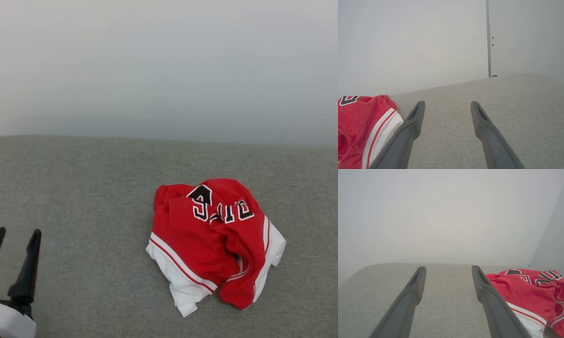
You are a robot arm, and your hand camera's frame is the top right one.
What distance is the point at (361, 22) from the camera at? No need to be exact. 52 centimetres
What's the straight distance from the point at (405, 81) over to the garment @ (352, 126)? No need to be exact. 50 centimetres
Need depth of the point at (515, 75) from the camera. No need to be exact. 46 centimetres
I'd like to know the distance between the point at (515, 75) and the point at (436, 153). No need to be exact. 40 centimetres
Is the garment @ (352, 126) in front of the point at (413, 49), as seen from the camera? yes
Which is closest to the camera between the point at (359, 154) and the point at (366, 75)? the point at (359, 154)
